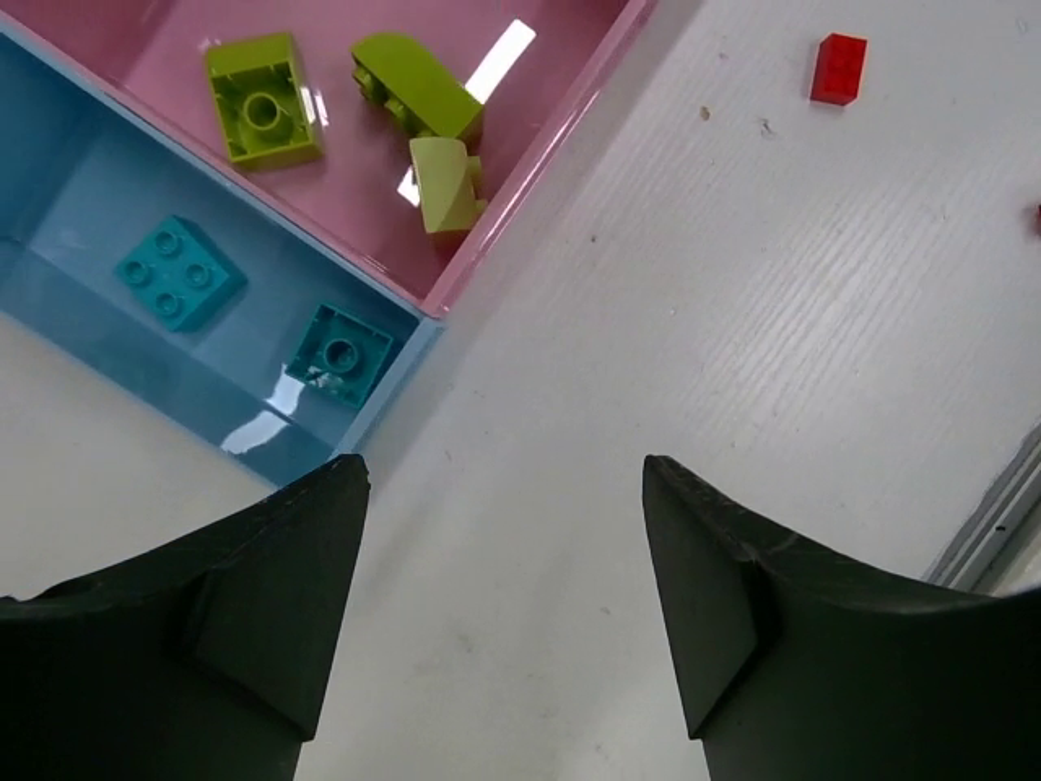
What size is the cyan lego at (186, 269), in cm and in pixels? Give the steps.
Real size ≈ 3.4 cm
Endpoints: (147, 308), (212, 244)
Apparent size = √((212 - 147)² + (308 - 244)²) = 91 px
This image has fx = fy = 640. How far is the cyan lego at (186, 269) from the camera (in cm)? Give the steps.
Distance from the camera = focal length × real size / apparent size = 640 × 3.4 / 91 = 23.9 cm
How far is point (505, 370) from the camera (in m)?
0.272
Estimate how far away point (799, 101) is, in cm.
26.9
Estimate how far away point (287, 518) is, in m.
0.103
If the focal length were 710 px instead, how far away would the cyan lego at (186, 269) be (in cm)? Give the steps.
Distance from the camera = focal length × real size / apparent size = 710 × 3.4 / 91 = 26.5 cm
